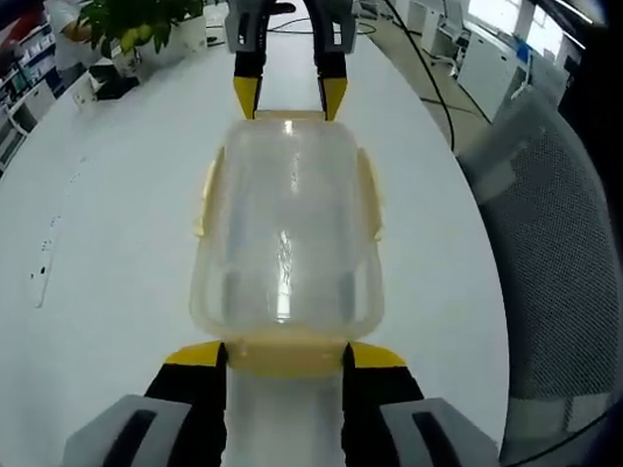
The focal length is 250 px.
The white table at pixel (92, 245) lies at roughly 20.8 cm from the camera.
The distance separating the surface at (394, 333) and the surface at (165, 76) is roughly 63.3 cm.
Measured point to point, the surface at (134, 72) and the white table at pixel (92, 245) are 52.3 cm apart.
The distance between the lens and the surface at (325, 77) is 16.9 cm.
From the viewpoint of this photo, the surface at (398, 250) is 23.0 cm away.
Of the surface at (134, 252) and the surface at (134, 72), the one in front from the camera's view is the surface at (134, 252).
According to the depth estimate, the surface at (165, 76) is 40.4 cm from the camera.
